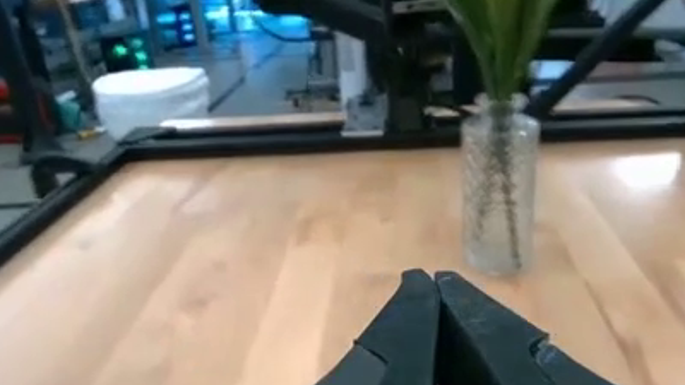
The difference in camera distance, the spot at x=108, y=380 minus the spot at x=530, y=365, is 28.7 centimetres.
From where the picture was taken, the spot at x=425, y=156 is about 66.6 centimetres away.
Between the spot at x=144, y=216 and the spot at x=136, y=324, the more distant from the lens is the spot at x=144, y=216.
From the viewpoint of this photo, the spot at x=314, y=190 is 60.1 centimetres away.
Along the camera's viewing axis, the spot at x=545, y=194 is 54.3 centimetres out.
